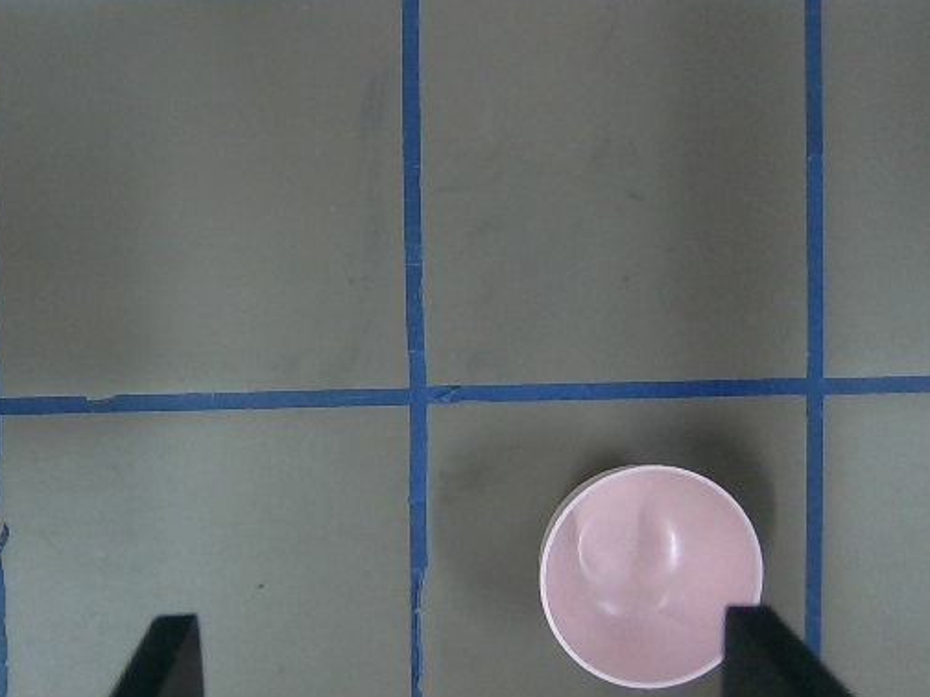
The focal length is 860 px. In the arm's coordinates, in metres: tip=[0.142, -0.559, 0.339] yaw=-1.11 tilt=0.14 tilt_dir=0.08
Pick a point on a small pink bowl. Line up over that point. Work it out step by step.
Small pink bowl: pixel (650, 548)
Spot straight below the gripper: (390, 436)
Error right in the image ≈ 0.150 m
Error up in the image ≈ -0.070 m
Image right, in the arm's axes = (cos(yaw), sin(yaw)) = (cos(-1.11), sin(-1.11)) = (0.445, -0.896)
Image up, in the arm's axes = (-sin(yaw), cos(yaw)) = (0.896, 0.445)
Move = error right * image right + error up * image up = 0.150 * (0.445, -0.896) + (-0.070) * (0.896, 0.445) = (0.004, -0.166) m
Goal = tip + move = (0.142, -0.559) + (0.004, -0.166) = (0.146, -0.725) m
Length of the move = sqrt(0.004^2 + (-0.166)^2) = 0.166 m
Lined up already (within 0.02 m)? 0.166 >= 0.02, so no
